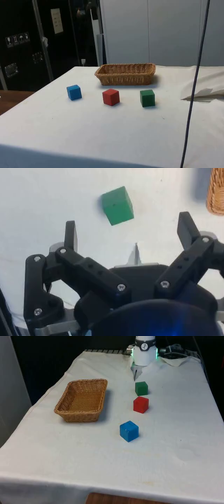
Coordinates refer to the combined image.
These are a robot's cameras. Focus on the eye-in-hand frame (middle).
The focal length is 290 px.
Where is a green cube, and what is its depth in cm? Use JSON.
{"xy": [118, 205], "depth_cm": 56.5}
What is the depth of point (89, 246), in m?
0.712
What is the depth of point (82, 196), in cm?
60.9
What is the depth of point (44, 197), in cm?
61.3
